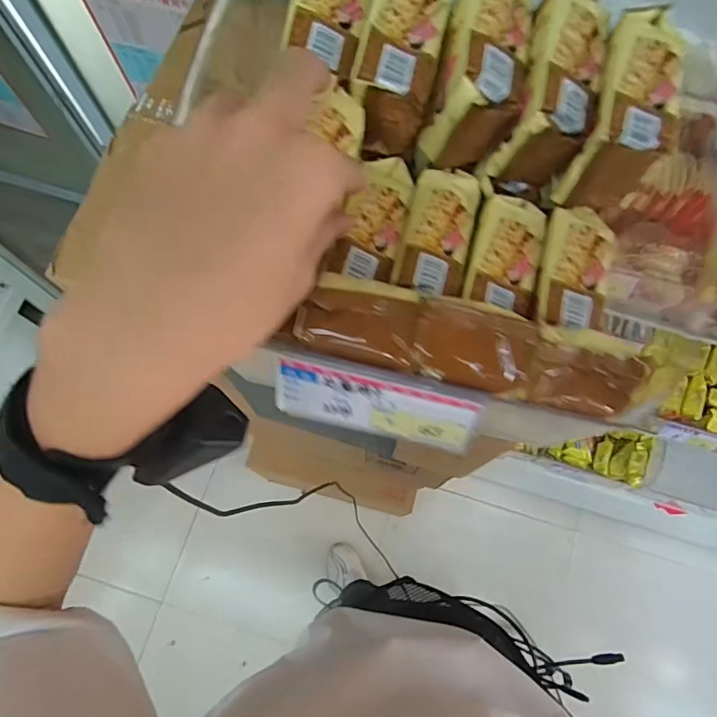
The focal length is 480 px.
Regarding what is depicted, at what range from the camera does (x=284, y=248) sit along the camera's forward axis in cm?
18.9

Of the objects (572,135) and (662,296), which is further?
(662,296)

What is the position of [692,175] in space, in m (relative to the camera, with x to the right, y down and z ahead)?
(0.378, -0.200, 0.565)

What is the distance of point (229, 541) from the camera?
1479mm

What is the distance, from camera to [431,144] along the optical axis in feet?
1.031

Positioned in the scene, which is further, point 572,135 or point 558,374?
point 572,135

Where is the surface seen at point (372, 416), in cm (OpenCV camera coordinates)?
(0.8, 3.4, 25.7)

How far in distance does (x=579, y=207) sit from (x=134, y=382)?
28.6 centimetres

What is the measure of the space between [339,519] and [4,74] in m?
1.515

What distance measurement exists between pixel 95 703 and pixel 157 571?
136.8 centimetres

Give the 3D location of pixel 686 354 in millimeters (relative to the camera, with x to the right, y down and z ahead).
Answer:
(590, 1, 855)

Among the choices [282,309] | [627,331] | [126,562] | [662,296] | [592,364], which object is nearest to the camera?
[282,309]

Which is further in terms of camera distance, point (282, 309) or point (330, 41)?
point (330, 41)

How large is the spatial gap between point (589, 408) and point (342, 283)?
0.139 meters

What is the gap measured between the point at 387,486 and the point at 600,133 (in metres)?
1.092

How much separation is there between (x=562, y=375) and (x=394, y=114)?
17.9 cm

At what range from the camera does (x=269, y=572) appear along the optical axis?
1449mm

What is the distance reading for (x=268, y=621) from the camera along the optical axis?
1408 mm

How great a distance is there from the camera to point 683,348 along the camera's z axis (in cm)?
85.6

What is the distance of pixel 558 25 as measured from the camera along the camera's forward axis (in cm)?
28.6

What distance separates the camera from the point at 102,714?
0.235 metres

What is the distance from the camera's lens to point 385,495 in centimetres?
123.5

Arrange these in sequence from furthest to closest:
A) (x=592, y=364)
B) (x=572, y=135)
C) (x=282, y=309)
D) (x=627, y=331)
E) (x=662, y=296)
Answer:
(x=627, y=331), (x=662, y=296), (x=572, y=135), (x=592, y=364), (x=282, y=309)
